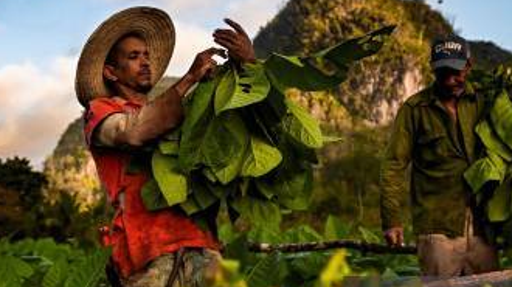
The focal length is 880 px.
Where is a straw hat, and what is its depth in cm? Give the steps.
Position in the image: (109, 38)
Edges: (76, 81), (168, 16)
Size in pixels = √((168 - 76)² + (81 - 16)²) = 113 px
Real size ≈ 42.9 cm
Distance from the camera = focal length · real size / size in pixels = 880 · 42.9 / 113 = 334.1 cm
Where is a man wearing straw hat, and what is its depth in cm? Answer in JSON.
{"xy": [135, 127], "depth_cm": 277.6}
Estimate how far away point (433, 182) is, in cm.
428.1
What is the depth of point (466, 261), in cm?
412.9
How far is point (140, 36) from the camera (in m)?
3.474
